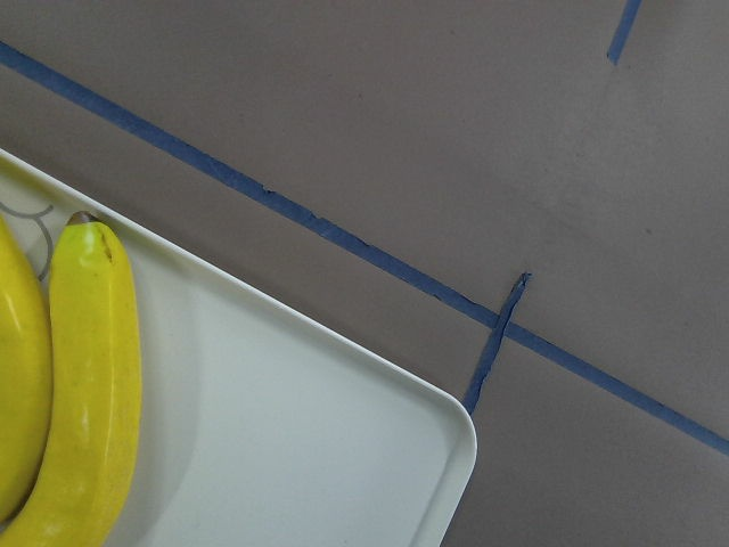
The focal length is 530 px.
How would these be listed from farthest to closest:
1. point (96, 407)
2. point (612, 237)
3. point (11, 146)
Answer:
point (612, 237) → point (11, 146) → point (96, 407)

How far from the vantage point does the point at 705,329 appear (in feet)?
1.253

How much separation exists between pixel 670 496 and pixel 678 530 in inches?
0.98

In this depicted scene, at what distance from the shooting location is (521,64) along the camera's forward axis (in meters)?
0.350

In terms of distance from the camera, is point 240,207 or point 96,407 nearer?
point 96,407

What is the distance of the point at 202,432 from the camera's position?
0.278m

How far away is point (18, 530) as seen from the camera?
9.10 inches

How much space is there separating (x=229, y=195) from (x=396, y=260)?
0.103m

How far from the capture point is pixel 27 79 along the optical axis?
26.6 centimetres

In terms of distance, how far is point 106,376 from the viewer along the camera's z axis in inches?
9.49

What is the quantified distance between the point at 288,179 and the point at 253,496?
0.572 ft

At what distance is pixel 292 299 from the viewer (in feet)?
0.975

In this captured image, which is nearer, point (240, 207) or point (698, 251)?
point (240, 207)

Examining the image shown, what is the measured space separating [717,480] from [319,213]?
0.340 meters

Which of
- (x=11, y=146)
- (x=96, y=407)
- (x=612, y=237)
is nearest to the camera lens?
(x=96, y=407)

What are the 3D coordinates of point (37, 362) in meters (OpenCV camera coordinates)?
(-0.148, 0.039, 0.239)

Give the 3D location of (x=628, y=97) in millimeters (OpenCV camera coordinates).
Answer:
(186, -127, 374)

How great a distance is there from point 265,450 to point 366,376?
2.67 inches

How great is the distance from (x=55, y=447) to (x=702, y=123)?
46.1 centimetres

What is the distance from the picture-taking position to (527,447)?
0.334m

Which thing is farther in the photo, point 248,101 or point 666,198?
point 666,198

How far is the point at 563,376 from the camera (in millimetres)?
345

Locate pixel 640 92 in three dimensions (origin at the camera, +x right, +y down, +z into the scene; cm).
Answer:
(19.7, -13.1, 37.7)
